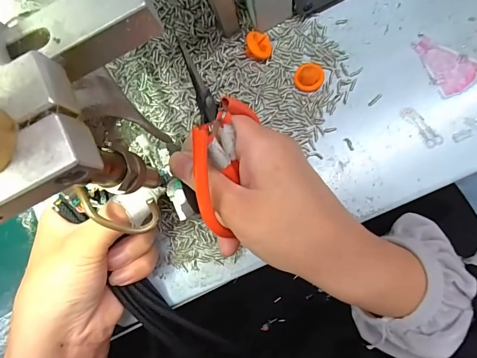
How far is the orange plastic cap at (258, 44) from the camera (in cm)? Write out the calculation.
Opposite edges: (258, 31), (258, 60)
Physical size ≈ 2.1 cm
Size in pixels = 60 - 31 = 29 px
Focal length ≈ 340 px
Distance = focal length · physical size / size in pixels = 340 · 2.1 / 29 = 24.6 cm
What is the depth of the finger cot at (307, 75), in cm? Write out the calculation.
Opposite edges: (293, 77), (324, 77)
Physical size ≈ 2.1 cm
Size in pixels = 324 - 293 = 31 px
Distance = focal length · physical size / size in pixels = 340 · 2.1 / 31 = 23.0 cm
